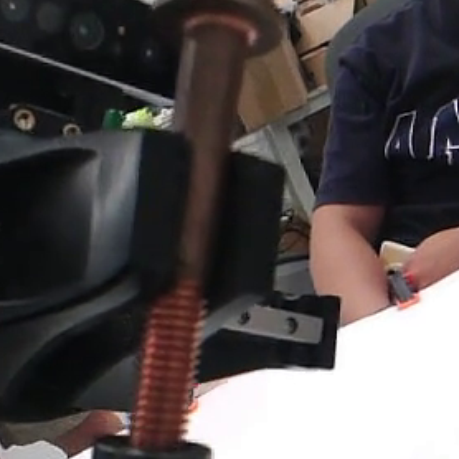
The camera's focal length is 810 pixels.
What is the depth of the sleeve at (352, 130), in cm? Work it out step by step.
Physical size ≈ 17.4 cm
Endpoints: (352, 63), (352, 203)
Apparent size = 203 - 63 = 140 px
Depth = focal length · physical size / apparent size = 810 · 17.4 / 140 = 100.7 cm
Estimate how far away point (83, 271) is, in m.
0.121
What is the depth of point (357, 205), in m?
1.017
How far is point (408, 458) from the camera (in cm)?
46.2
